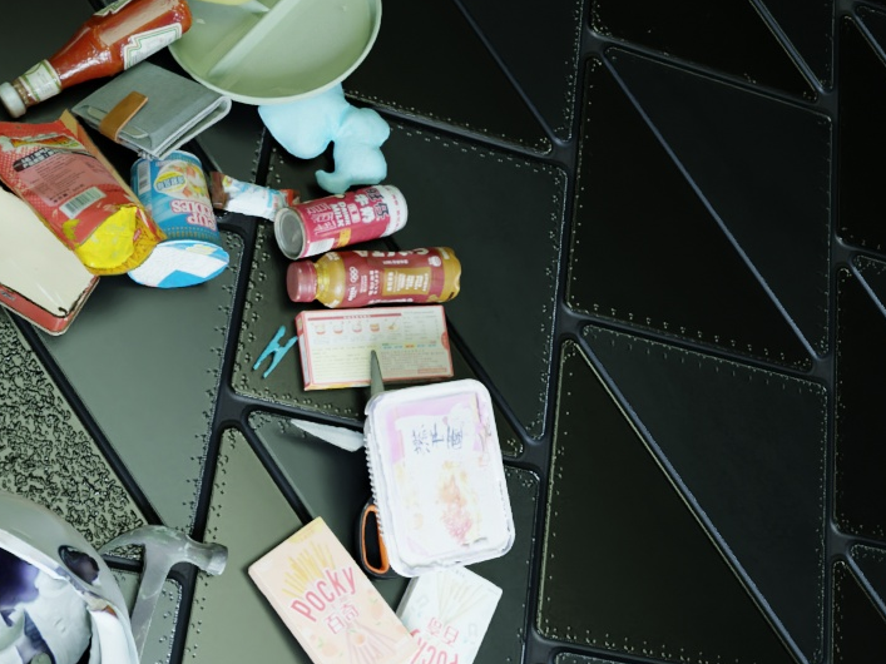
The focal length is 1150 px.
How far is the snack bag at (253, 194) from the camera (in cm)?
116.8
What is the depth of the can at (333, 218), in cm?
117.3
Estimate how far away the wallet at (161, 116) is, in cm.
112.4
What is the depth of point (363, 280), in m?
1.15
